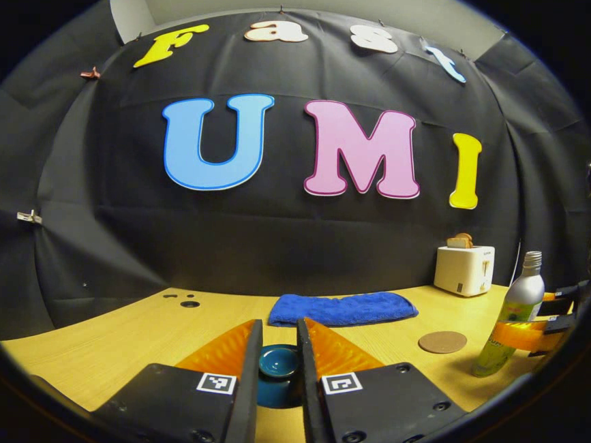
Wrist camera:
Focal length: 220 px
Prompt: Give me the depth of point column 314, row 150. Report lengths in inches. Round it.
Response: 22 inches

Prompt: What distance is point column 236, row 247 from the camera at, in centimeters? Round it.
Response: 58 centimeters

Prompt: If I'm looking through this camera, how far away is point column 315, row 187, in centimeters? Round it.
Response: 57 centimeters

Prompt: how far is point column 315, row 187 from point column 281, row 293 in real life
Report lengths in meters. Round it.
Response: 0.36 meters

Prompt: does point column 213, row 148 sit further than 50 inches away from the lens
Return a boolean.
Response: false

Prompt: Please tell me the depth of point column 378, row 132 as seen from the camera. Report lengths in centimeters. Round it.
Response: 57 centimeters

